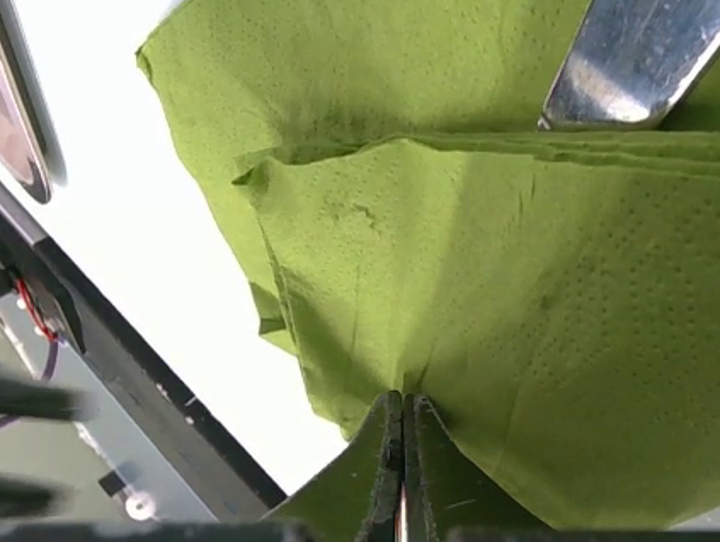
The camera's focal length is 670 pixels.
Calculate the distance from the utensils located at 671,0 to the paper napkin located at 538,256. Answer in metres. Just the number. 0.037
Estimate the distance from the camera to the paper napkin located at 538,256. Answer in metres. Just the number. 0.096
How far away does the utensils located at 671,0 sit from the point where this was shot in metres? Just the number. 0.073
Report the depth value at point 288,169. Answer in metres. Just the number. 0.131
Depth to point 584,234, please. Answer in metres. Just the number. 0.088
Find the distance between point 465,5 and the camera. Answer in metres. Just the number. 0.095
